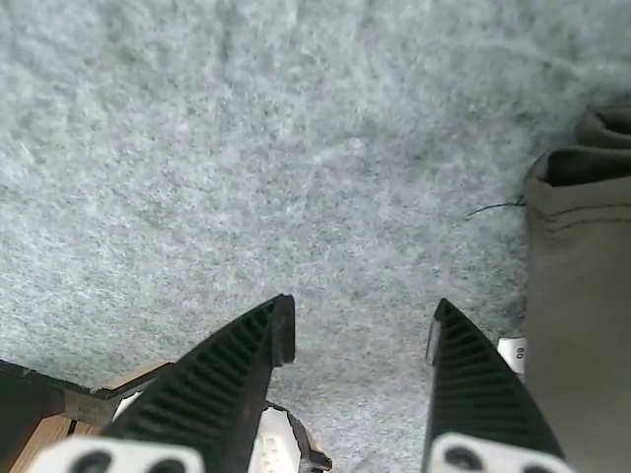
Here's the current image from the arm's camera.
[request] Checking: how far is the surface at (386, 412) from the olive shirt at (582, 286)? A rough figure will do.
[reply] around 13 centimetres
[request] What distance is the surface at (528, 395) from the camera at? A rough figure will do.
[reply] around 9 centimetres
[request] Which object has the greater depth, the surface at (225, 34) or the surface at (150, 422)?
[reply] the surface at (225, 34)
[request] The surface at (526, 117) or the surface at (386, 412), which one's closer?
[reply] the surface at (526, 117)
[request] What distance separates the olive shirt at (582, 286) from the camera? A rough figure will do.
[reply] around 14 centimetres
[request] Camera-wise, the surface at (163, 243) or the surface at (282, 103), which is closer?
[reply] the surface at (282, 103)
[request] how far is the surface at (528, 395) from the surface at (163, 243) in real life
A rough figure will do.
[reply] around 14 centimetres
